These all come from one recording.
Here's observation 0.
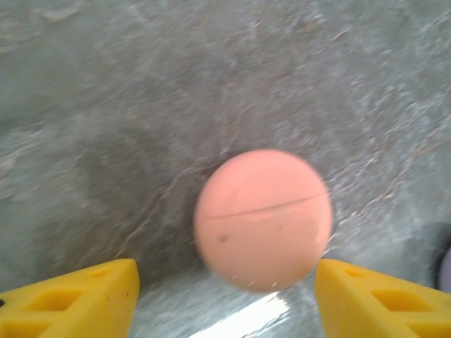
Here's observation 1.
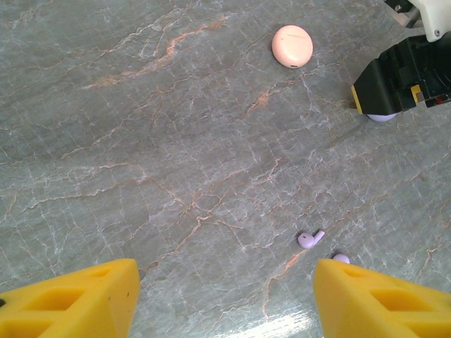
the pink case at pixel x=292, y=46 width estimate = 5.0 cm
